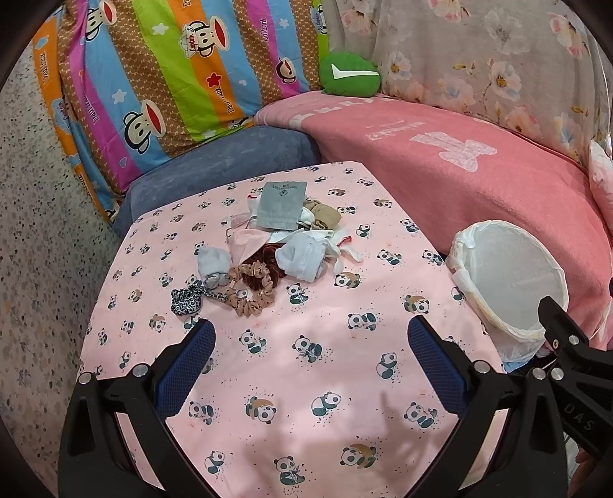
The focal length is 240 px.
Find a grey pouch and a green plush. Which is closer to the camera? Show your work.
Grey pouch: at (279, 208), depth ~ 37.6 cm
Green plush: at (337, 80), depth ~ 105.1 cm
Comparison: 37.6 < 105.1
Answer: grey pouch
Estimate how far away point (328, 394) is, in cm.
21.9
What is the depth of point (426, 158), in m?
0.49
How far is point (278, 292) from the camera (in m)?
0.32
